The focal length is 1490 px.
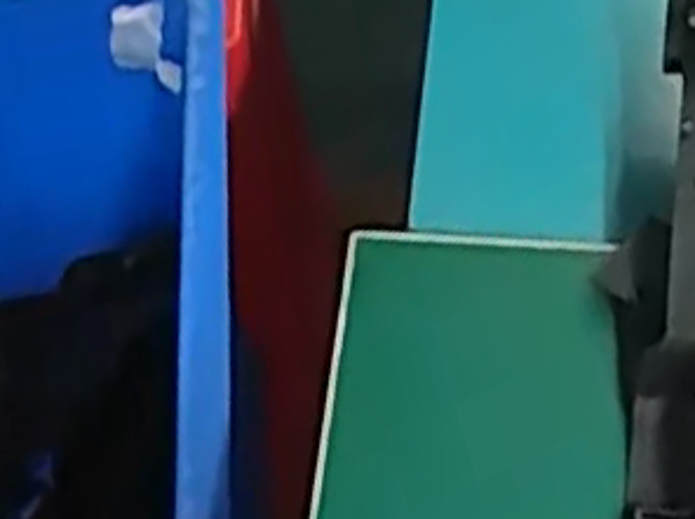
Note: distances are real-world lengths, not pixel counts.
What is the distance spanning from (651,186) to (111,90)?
42.8cm

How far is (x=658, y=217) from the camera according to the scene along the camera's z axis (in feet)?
1.17

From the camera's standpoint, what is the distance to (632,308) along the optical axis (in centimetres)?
34.9

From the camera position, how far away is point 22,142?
0.77 m

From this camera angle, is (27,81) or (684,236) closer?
(684,236)

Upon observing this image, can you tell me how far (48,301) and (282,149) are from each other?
0.22 m

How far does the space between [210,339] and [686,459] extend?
27.9cm

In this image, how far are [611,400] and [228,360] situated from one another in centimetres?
25.1

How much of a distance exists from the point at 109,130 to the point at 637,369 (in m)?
0.48

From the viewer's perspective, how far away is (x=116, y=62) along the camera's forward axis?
28.79 inches

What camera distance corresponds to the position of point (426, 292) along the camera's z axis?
1.179 ft

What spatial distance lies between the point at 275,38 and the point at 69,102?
0.964 feet

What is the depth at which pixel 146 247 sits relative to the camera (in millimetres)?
789

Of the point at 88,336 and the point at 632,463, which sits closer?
the point at 632,463

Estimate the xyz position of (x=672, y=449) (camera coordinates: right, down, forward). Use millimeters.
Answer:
(69, 40, 315)

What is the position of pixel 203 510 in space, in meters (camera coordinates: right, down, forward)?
(-0.049, 0.086, 0.515)

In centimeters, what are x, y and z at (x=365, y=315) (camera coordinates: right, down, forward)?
(0.4, 1.4, 36.1)

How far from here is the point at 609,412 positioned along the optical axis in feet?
1.09

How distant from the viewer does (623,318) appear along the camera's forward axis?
0.35 metres

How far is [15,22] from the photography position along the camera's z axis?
719 millimetres
